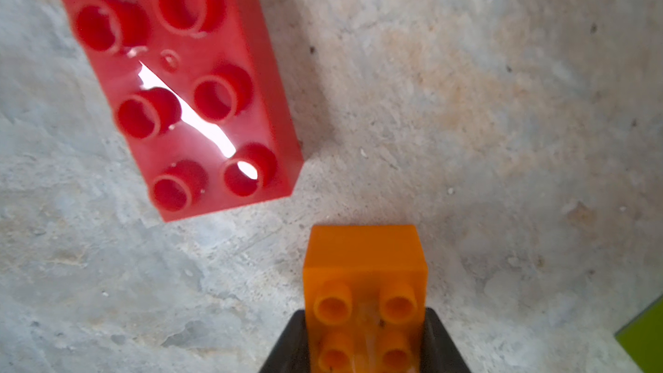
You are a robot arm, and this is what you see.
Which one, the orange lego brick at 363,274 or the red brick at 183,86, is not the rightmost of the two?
the red brick
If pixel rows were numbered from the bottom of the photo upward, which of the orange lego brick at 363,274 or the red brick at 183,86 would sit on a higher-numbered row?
the red brick
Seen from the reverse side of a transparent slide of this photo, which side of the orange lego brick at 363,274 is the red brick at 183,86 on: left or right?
right
